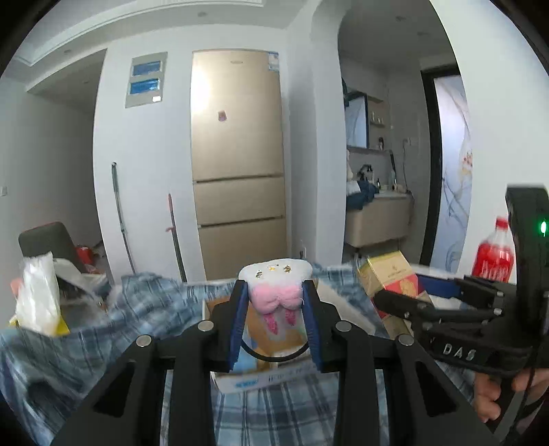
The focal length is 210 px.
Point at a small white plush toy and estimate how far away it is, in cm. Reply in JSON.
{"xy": [275, 282], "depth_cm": 11.6}
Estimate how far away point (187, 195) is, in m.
1.518
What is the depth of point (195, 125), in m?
0.966
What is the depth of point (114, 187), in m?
1.287
